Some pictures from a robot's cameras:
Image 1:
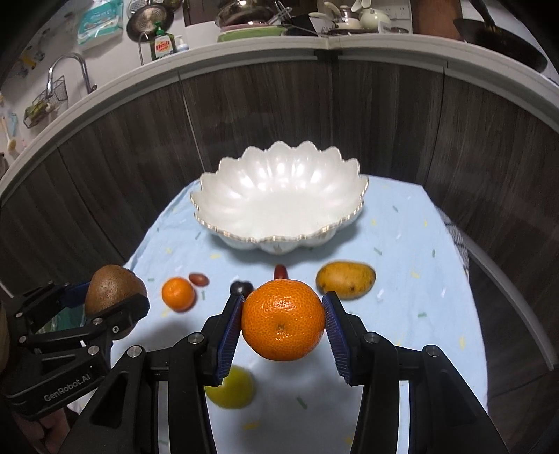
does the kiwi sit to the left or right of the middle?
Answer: Left.
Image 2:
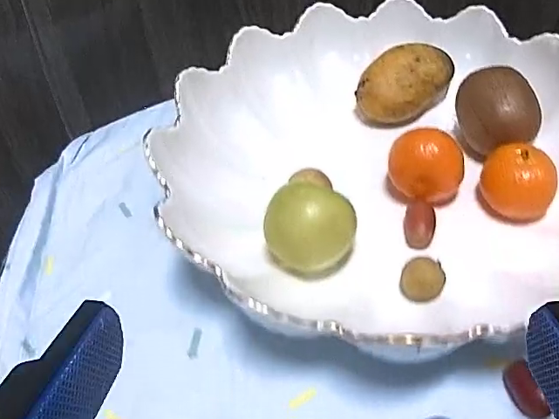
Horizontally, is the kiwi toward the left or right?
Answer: Right.
